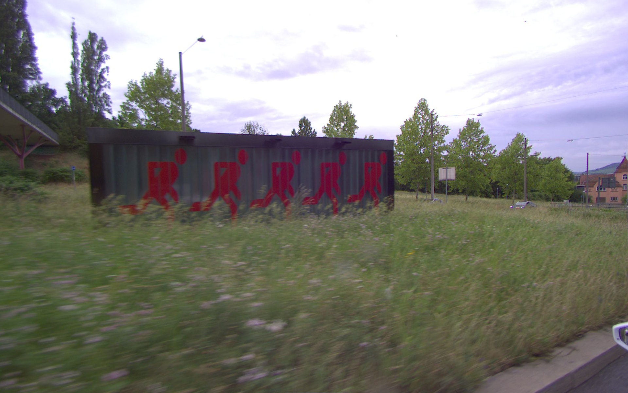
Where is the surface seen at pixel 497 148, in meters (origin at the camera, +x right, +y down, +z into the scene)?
(34.08, -9.02, 60.50)

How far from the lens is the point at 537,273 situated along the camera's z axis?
460 cm

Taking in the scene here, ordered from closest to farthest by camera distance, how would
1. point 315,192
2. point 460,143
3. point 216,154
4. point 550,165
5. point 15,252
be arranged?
point 15,252 < point 216,154 < point 315,192 < point 460,143 < point 550,165

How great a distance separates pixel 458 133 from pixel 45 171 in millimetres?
58026

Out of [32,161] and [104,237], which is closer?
[104,237]

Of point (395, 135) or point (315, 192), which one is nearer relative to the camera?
point (315, 192)

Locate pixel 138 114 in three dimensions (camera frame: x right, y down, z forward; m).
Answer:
(-15.59, -7.09, 28.17)

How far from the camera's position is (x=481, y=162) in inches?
2063

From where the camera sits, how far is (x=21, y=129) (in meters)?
32.6

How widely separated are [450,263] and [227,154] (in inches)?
268

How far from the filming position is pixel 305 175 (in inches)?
416

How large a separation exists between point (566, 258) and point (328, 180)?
700 cm

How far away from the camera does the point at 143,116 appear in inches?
1136

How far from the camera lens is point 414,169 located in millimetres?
45186

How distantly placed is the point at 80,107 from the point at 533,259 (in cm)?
5679

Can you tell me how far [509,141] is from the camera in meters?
60.3

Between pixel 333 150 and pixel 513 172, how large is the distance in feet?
200

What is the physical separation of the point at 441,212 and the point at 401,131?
37143 millimetres

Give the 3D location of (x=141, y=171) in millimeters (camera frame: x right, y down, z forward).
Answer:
(-4621, -694, 8488)

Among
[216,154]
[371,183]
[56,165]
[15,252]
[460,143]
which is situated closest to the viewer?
[15,252]

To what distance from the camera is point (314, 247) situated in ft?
18.3

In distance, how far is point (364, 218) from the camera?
26.3 feet

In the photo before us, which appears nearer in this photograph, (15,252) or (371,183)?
(15,252)
